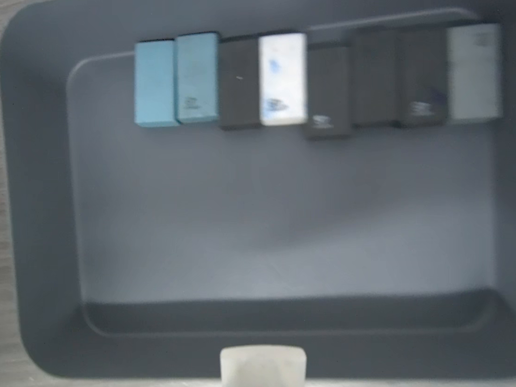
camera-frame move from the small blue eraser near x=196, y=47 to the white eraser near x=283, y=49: 5.0 cm to the right, 0.5 cm down and 0.7 cm back
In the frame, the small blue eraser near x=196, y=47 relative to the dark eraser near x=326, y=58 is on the left.
